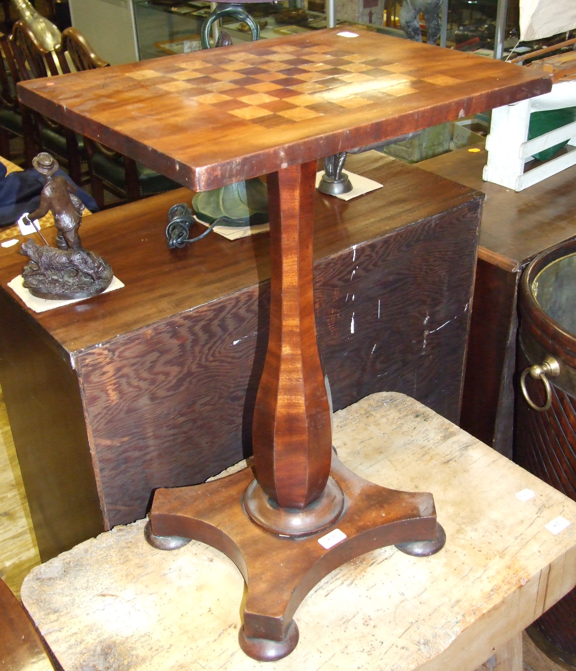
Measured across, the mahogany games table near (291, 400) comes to 0.55 m.
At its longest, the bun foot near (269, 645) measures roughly 0.08 m.
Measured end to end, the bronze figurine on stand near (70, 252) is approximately 0.23 m.
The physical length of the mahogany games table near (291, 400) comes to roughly 0.81 m.
